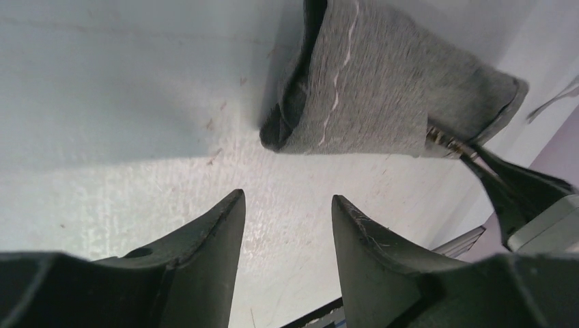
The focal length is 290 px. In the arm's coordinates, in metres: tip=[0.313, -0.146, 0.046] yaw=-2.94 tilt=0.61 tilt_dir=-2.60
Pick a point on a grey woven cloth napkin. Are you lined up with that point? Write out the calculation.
Grey woven cloth napkin: pixel (379, 81)
Going straight down, the gripper lands at: (252, 161)
Offset right in the image ≈ 0.067 m
Offset up in the image ≈ 0.042 m
Image right, in the arm's axes = (cos(yaw), sin(yaw)) = (cos(-2.94), sin(-2.94)) = (-0.980, -0.200)
Image up, in the arm's axes = (-sin(yaw), cos(yaw)) = (0.200, -0.980)
Move = offset right × image right + offset up × image up = 0.067 × (-0.980, -0.200) + 0.042 × (0.200, -0.980) = (-0.057, -0.055) m
New position = tip + move = (0.313, -0.146) + (-0.057, -0.055) = (0.256, -0.201) m
Length of the move = √((-0.057)² + (-0.055)²) = 0.079 m
Lined up (within 0.02 m)? 0.079 ≥ 0.02, so no
